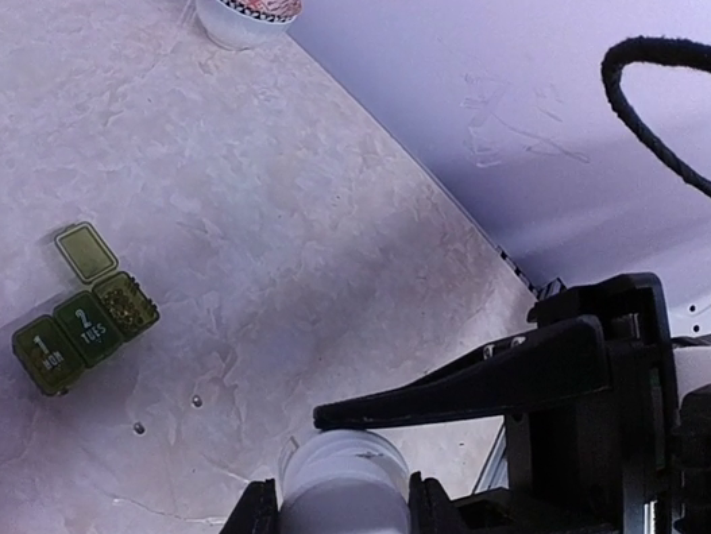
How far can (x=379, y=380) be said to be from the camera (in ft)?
1.217

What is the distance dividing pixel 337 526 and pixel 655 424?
0.296 ft

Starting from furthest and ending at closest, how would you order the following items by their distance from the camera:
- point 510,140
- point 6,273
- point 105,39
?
point 510,140 > point 105,39 > point 6,273

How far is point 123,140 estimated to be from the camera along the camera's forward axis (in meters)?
0.347

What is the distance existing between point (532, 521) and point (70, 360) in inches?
9.12

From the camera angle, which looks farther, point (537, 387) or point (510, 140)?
point (510, 140)

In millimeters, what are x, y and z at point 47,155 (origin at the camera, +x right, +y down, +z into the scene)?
(-229, -84, 299)

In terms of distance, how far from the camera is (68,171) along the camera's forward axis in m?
0.304

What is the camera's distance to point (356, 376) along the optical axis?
0.361 meters

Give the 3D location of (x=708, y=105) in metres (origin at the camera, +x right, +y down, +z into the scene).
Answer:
(0.423, -0.190, 0.437)

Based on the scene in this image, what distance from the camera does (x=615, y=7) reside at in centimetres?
44.4

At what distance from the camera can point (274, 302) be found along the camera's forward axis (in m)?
0.354

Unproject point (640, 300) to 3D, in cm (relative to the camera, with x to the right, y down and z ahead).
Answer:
(8.4, 1.0, 12.4)

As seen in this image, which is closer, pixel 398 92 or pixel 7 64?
pixel 7 64

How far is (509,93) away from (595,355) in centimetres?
53.2

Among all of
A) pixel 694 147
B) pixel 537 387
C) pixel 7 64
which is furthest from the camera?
pixel 694 147

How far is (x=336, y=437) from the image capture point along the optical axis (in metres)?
0.112

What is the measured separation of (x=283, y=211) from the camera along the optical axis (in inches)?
16.14

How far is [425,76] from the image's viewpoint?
2.002 feet

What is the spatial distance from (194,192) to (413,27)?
401mm

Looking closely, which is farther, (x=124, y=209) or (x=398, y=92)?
(x=398, y=92)

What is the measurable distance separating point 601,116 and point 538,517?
539mm

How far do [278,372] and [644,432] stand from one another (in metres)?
0.255
